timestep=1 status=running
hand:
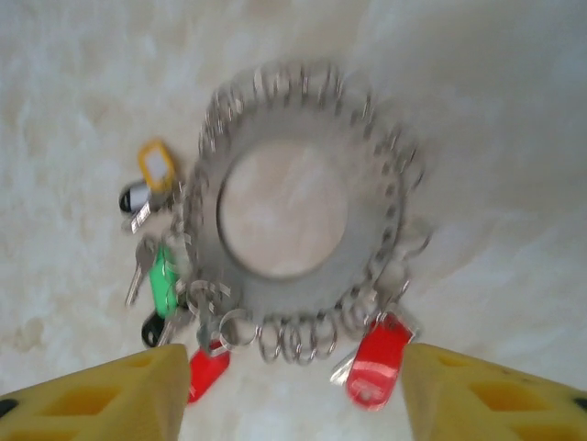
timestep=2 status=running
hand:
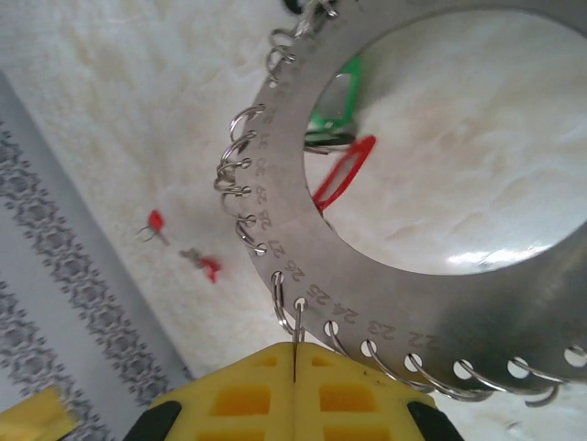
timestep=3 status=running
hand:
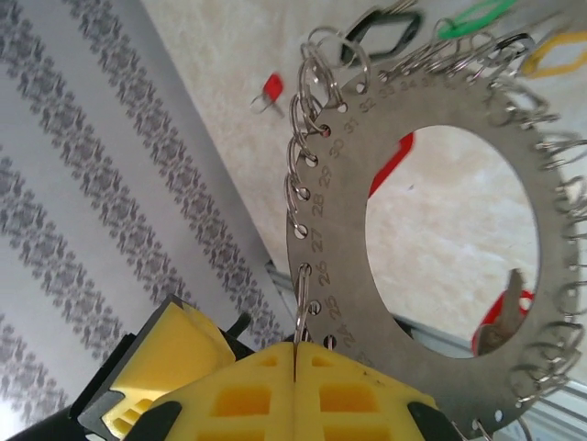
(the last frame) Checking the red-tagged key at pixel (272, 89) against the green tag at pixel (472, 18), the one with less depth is the green tag.
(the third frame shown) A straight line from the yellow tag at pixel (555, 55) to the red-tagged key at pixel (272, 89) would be 28.8 centimeters long.
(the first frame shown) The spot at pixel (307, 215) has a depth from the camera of 20.7 centimeters.
